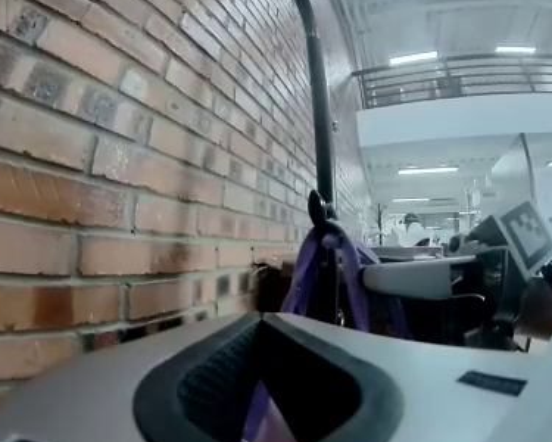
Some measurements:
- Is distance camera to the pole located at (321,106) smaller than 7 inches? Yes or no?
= no
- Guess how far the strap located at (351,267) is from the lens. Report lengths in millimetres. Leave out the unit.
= 217
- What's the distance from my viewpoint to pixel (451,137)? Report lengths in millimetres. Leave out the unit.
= 2773
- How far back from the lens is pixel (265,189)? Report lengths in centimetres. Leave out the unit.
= 60.4
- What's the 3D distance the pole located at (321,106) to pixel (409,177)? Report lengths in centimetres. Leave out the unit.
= 509.8
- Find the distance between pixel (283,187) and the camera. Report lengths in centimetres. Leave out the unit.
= 71.1
